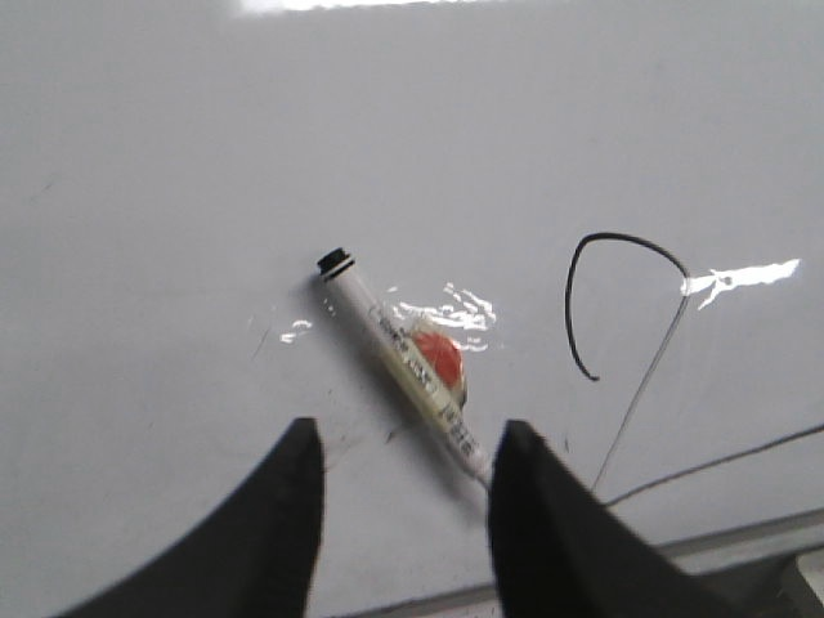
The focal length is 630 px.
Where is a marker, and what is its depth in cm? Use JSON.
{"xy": [416, 376], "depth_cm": 26.1}
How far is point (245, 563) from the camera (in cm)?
6.9
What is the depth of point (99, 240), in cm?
24.4
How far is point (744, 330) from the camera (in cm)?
32.9
